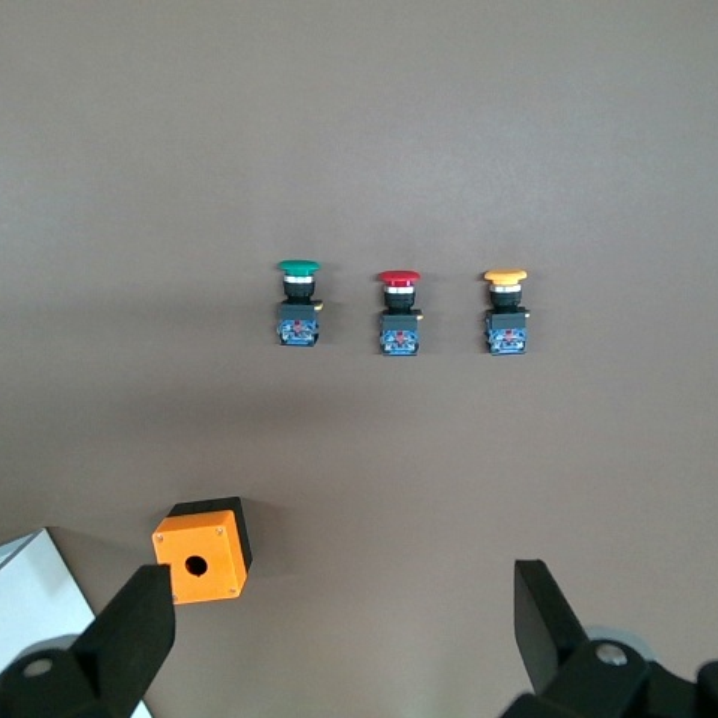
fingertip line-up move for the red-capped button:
Right: 3 cm / up: 9 cm
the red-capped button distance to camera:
53 cm
